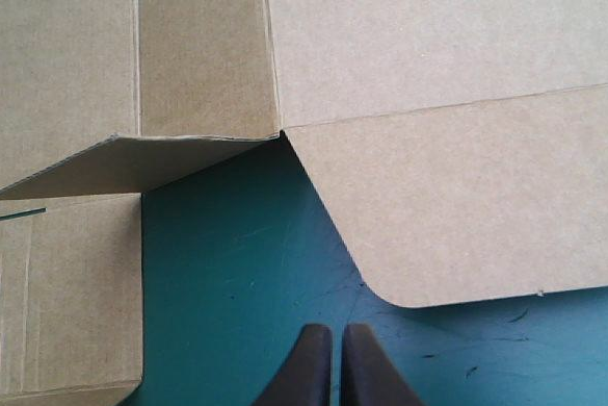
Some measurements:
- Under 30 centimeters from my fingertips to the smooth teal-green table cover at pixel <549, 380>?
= yes
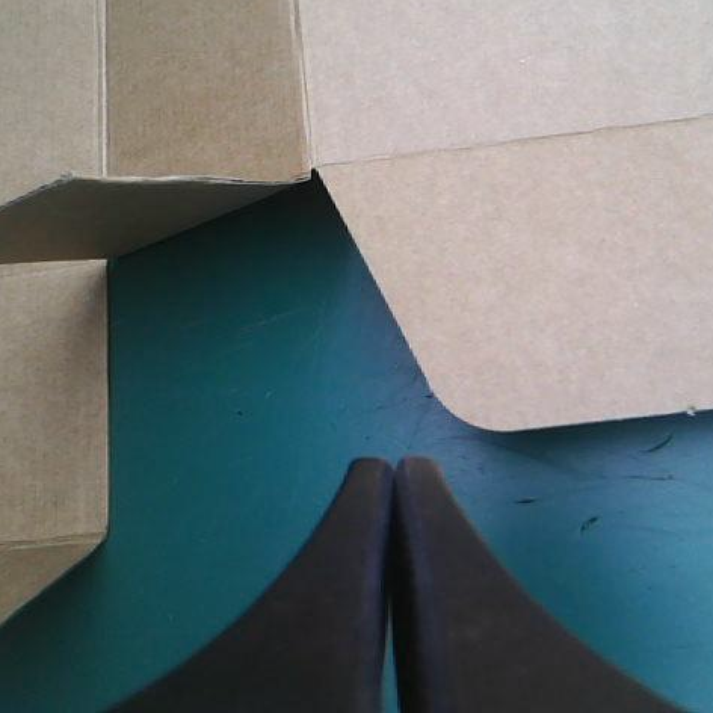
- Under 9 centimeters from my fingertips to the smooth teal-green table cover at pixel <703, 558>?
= no
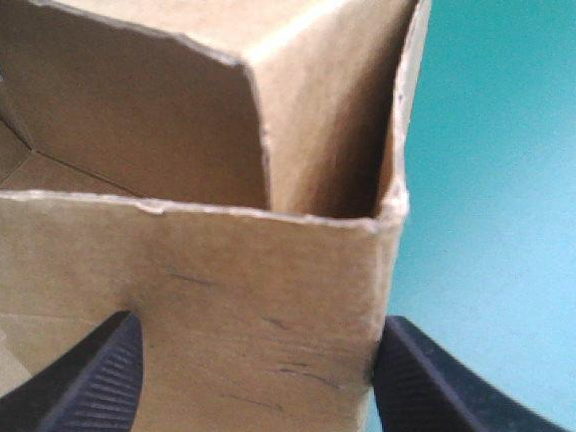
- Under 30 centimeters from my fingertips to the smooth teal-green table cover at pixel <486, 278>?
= yes
